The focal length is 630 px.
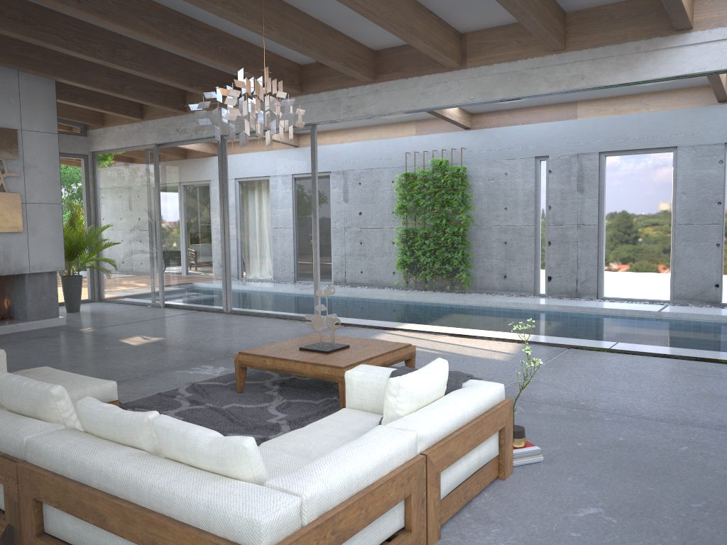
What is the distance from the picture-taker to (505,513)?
300 centimetres

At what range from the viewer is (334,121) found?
837 cm

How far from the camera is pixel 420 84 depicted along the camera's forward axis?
24.6 feet

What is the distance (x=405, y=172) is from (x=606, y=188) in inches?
148

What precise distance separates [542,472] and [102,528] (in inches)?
89.6

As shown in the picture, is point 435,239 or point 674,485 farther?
point 435,239

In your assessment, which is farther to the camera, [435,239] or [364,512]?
[435,239]

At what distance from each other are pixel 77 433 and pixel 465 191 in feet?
32.2

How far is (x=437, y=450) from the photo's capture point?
271 cm

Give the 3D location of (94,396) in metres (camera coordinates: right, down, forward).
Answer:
(-1.87, 0.86, 4.38)

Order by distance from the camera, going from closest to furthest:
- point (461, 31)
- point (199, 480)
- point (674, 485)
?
1. point (199, 480)
2. point (674, 485)
3. point (461, 31)

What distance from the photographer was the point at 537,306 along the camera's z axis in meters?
10.3

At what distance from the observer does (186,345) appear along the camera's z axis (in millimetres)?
7295

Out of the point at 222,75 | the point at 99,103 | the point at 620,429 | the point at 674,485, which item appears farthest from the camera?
the point at 99,103

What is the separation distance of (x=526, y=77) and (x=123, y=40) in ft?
15.6

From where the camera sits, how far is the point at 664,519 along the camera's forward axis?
2.91 m

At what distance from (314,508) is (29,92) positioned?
8311 millimetres

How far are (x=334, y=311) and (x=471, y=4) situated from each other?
5.37m

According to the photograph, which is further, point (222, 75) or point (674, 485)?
point (222, 75)

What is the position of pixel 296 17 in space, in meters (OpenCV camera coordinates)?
(-0.70, -2.67, 6.58)

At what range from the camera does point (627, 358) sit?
20.6 feet

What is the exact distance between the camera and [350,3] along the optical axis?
550cm

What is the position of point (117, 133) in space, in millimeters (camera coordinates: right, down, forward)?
(-4258, -2403, 10898)
